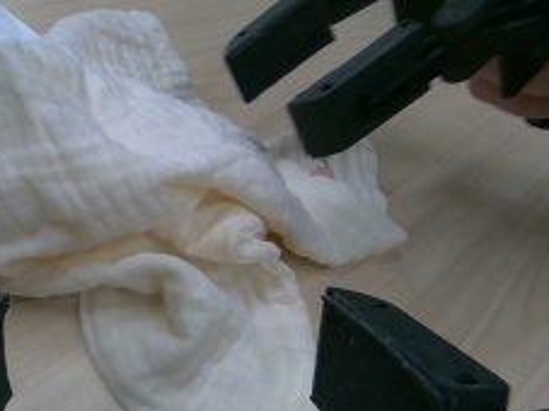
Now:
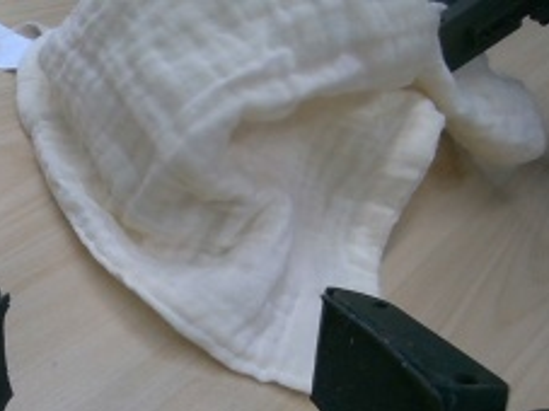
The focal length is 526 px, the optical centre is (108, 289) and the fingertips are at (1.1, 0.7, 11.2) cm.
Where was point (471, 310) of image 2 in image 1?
[500, 311]
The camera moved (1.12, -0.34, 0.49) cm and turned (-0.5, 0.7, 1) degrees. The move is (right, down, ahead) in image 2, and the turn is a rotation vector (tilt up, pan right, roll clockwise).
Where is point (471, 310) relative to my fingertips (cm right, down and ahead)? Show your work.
Match in image 1: (500, 311)
Lens distortion: small
Corrected for the turn = (500, 311) rotated by (0.5, -0.7, -1) degrees = (490, 300)
Parallax in x = 490 − 471 = 19 px
Pixels from centre = 490 − 108 = 382 px
Depth = (focal length × move right − pixels from centre × move ahead) ÷ parallax = (526 × 1.12 − 382 × 0.49) ÷ 19 = (589.12 − 187.18) ÷ 19 = 401.94 ÷ 19 = 21.2 cm
Right of the camera ≈ 14.8 cm
Down from the camera ≈ 0.9 cm
From the fingertips = (right, down, depth) − fingertips = (14.8, 0.9, 21.2) − (1.1, 0.7, 11.2) = (13.7, 0.2, 10.0) cm
Would the fingertips close on that exact spot? no
